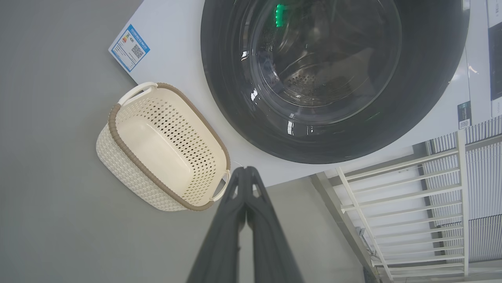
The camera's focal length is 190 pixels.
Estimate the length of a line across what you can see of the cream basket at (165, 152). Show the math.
True span ≈ 24.1 cm
Edges: (130, 188), (202, 116)
Span in the image = √((202 - 130)² + (188 - 116)²) = 102 px
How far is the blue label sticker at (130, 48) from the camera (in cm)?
45.0
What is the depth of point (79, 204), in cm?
34.8
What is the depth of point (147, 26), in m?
0.427
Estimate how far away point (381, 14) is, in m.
0.320
